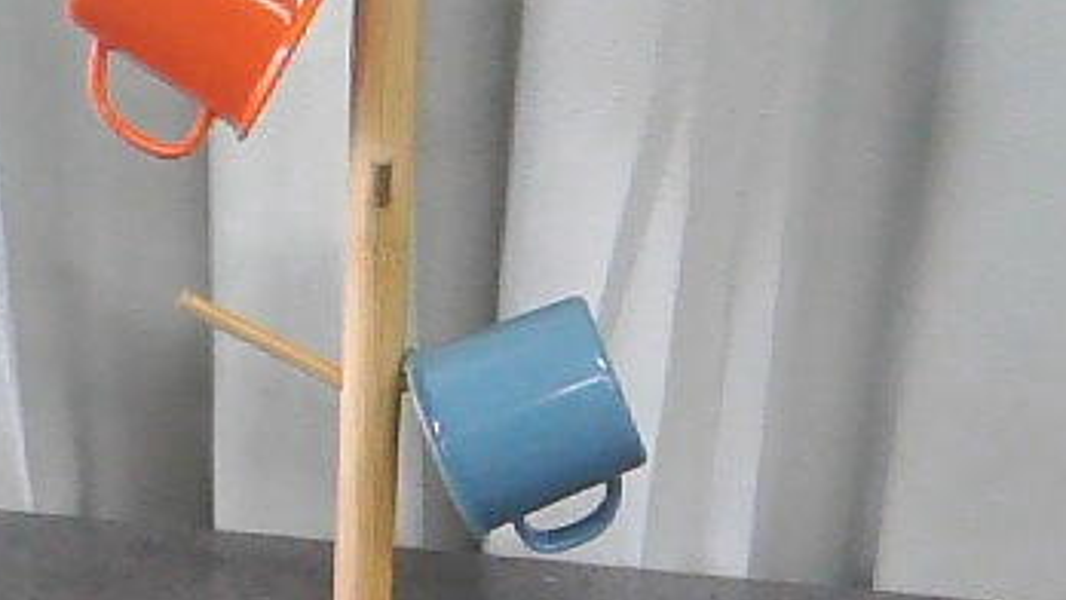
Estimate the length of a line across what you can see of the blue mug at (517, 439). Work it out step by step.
Physical size ≈ 6.8 cm
Edges: (438, 470), (624, 398)
Size in the image = √((624 − 438)² + (470 − 398)²) = 199 px
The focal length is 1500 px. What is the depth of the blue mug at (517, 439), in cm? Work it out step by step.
Distance from the camera = focal length × physical size ÷ size in the image = 1500 × 6.8 ÷ 199 = 51.3 cm
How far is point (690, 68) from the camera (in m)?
0.61
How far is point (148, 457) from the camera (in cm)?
75.7
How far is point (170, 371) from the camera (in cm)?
74.6
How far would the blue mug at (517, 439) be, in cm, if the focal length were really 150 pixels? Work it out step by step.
Distance from the camera = focal length × physical size ÷ size in the image = 150 × 6.8 ÷ 199 = 5.1 cm
